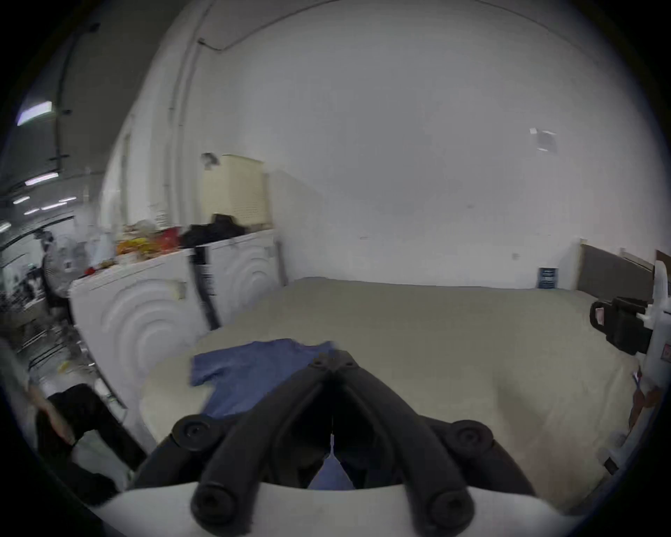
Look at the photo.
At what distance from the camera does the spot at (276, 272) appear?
51.5 inches
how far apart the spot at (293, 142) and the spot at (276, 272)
36.6 inches
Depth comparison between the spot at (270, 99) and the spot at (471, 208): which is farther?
the spot at (270, 99)
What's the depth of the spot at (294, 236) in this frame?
54.4 inches
